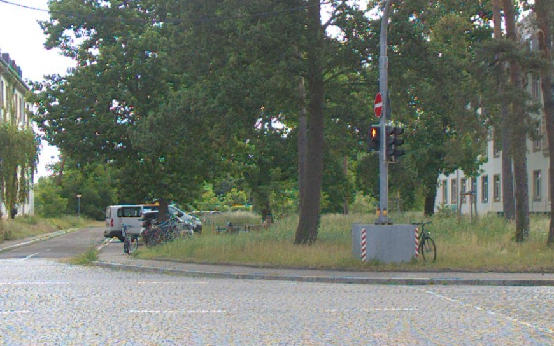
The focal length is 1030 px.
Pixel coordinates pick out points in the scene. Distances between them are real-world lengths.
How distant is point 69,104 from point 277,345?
35701 millimetres

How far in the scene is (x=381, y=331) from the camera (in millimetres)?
13320

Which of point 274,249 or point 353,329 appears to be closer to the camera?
point 353,329

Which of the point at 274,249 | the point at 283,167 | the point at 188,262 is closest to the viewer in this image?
the point at 188,262

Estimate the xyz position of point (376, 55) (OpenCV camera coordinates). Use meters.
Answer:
(2.72, -3.09, 28.71)

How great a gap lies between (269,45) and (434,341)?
18044 millimetres

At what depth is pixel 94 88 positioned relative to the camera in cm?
4254

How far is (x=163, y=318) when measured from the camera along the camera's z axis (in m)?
14.6

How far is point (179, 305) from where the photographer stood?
54.3 feet

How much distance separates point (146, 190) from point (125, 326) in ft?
104

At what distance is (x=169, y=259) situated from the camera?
2985cm

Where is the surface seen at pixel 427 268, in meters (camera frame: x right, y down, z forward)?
(3.62, 2.21, 24.96)

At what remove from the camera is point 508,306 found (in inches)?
656

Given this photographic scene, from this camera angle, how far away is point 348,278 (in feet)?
77.9

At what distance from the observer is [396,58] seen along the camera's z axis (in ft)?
95.4

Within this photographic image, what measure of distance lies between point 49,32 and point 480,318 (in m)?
34.1

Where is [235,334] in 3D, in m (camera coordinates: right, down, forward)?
(-0.52, 1.93, 12.83)

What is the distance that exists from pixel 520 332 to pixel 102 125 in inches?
1330

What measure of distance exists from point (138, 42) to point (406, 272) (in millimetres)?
21475

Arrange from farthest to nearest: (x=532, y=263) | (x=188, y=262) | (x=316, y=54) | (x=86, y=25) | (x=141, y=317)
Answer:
(x=86, y=25) → (x=316, y=54) → (x=188, y=262) → (x=532, y=263) → (x=141, y=317)

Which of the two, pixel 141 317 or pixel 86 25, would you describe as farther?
pixel 86 25

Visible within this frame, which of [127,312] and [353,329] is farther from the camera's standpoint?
[127,312]

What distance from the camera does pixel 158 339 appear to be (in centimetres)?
1214
